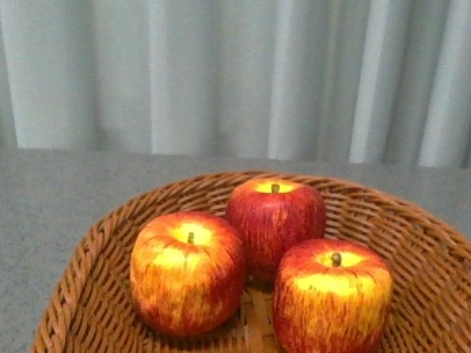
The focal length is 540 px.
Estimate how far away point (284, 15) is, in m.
0.574
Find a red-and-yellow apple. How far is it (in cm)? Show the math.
Position in the image: (187, 261)
Edge pixels: (187, 212), (187, 336)
Span in the image = 336 - 212 = 124 px
Physical span ≈ 7.3 cm
Depth = focal length * physical span / span in the image = 540 * 7.3 / 124 = 31.8 cm
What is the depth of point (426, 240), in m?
0.355
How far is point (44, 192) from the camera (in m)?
0.543
